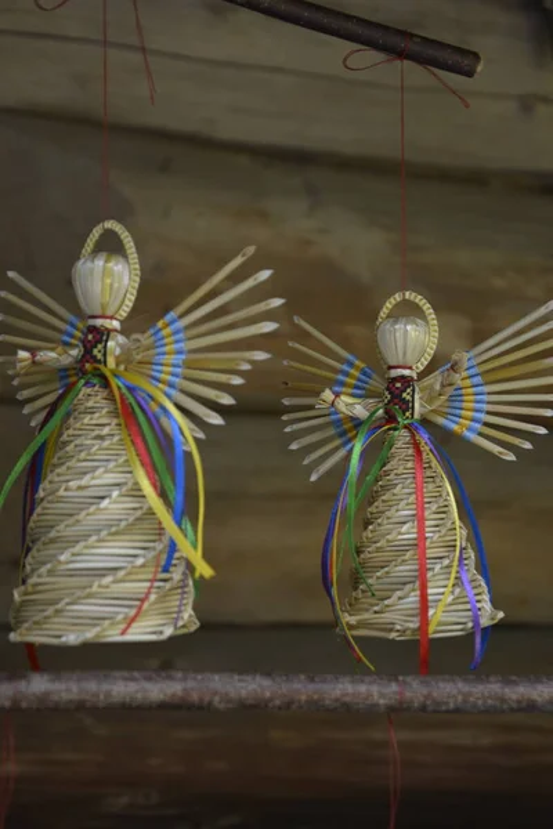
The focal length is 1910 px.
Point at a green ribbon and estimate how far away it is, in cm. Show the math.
Position in the image: (158, 466)
Opposite edges: (116, 380), (197, 596)
Size in the image = √((197 − 116)² + (596 − 380)²) = 231 px
True size ≈ 9.1 cm
Depth = focal length × true size ÷ size in the image = 1910 × 9.1 ÷ 231 = 75.2 cm
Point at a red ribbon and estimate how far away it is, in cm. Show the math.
Position in the image: (422, 558)
Opposite edges: (414, 434), (425, 672)
Size in the image = √((425 − 414)² + (672 − 434)²) = 238 px
True size ≈ 9.8 cm
Depth = focal length × true size ÷ size in the image = 1910 × 9.8 ÷ 238 = 78.6 cm
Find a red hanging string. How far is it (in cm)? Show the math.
Position in the image: (402, 129)
Opposite edges: (405, 37), (405, 289)
Size in the image = 289 − 37 = 252 px
True size ≈ 11.3 cm
Depth = focal length × true size ÷ size in the image = 1910 × 11.3 ÷ 252 = 85.6 cm
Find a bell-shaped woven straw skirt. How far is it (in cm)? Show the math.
Position in the image: (97, 546)
Opposite edges: (83, 388), (108, 640)
Size in the image = √((108 − 83)² + (640 − 388)²) = 253 px
True size ≈ 9.7 cm
Depth = focal length × true size ÷ size in the image = 1910 × 9.7 ÷ 253 = 73.2 cm
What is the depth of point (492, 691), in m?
0.737
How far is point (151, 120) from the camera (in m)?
0.952
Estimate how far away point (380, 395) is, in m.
0.826
